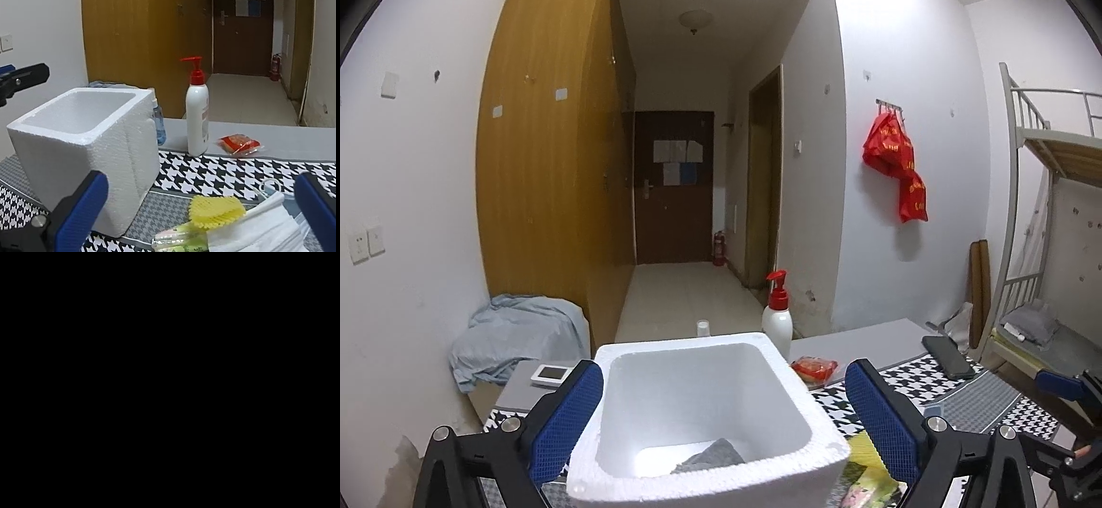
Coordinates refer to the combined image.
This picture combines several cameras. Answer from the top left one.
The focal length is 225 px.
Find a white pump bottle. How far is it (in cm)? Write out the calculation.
Location: (197, 111)
Opposite edges: (185, 107), (209, 105)
Apparent span = sqrt((209 - 185)**2 + (107 - 105)**2) = 24 px
Real span ~ 4.6 cm
Distance from the camera = focal length * real span / apparent span = 225 * 4.6 / 24 = 43.1 cm
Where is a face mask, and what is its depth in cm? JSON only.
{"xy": [277, 199], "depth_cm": 27.1}
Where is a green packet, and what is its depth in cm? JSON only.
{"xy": [178, 240], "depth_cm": 24.3}
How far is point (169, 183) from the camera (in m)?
0.381
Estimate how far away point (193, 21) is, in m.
2.523
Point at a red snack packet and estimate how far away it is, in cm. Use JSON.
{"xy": [239, 144], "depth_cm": 45.7}
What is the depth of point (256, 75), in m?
3.902
